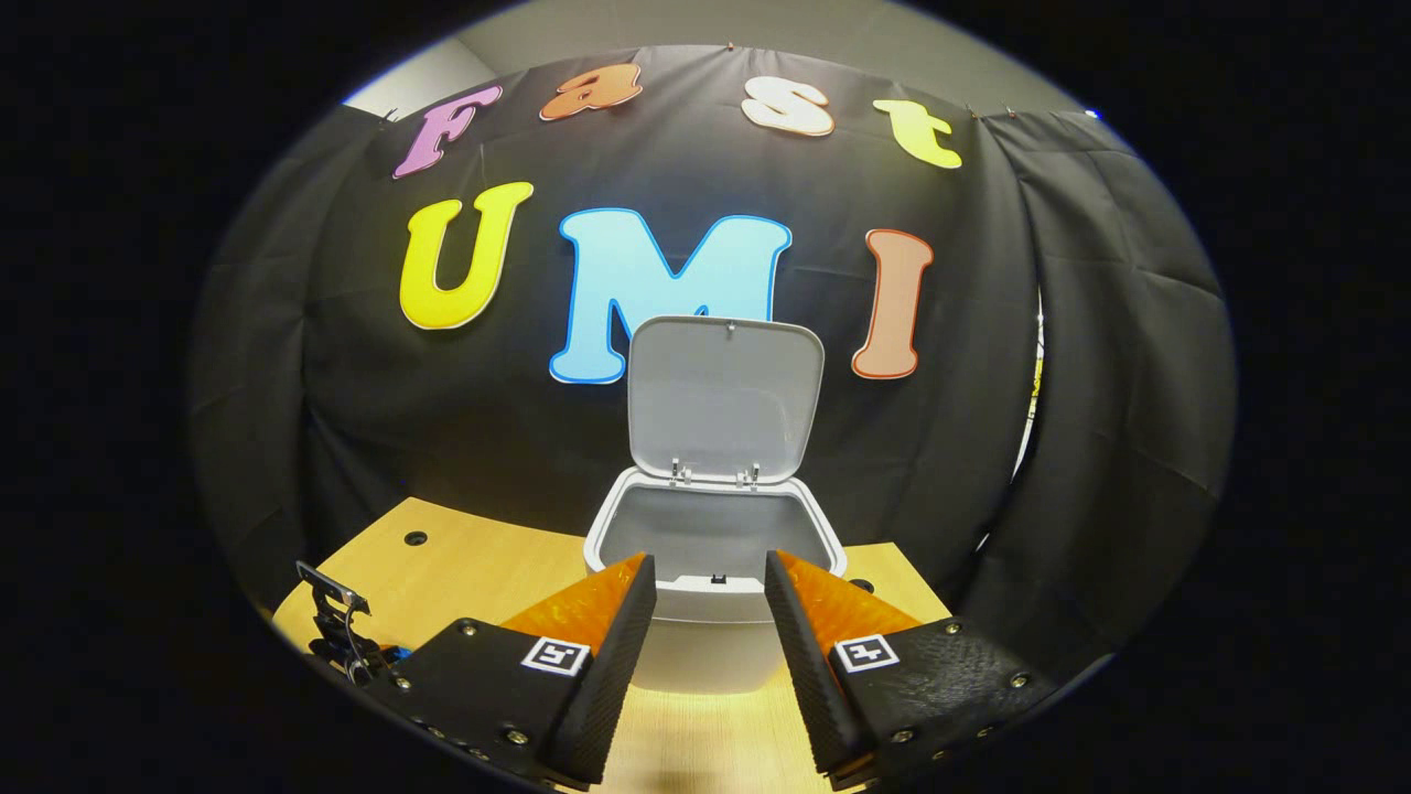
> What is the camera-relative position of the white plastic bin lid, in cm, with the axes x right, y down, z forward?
1.4, -3.7, 33.6
